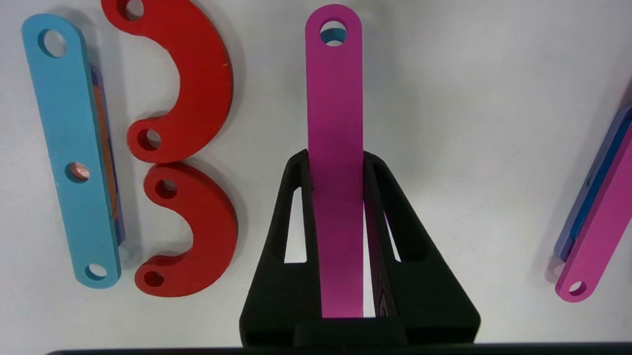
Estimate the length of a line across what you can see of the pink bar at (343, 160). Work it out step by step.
Actual span ≈ 1.9 cm
Edges: (309, 161), (363, 160)
Span in pixels = √((363 - 309)² + (161 - 160)²) = 54 px
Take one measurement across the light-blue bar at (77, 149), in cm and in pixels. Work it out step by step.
Actual span ≈ 2.2 cm
Edges: (49, 156), (101, 144)
Span in pixels = √((101 - 49)² + (156 - 144)²) = 53 px
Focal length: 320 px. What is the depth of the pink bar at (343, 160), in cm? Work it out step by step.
Depth = focal length · actual span / span in pixels = 320 · 1.9 / 54 = 11.3 cm
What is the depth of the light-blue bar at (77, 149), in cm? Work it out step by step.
Depth = focal length · actual span / span in pixels = 320 · 2.2 / 53 = 13.3 cm
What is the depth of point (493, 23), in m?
0.13
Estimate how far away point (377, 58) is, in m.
0.14
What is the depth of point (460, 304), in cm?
6.8
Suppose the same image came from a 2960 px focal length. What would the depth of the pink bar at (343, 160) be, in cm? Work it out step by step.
Depth = focal length · actual span / span in pixels = 2960 · 1.9 / 54 = 104.1 cm
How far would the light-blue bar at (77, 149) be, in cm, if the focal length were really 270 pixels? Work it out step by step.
Depth = focal length · actual span / span in pixels = 270 · 2.2 / 53 = 11.2 cm
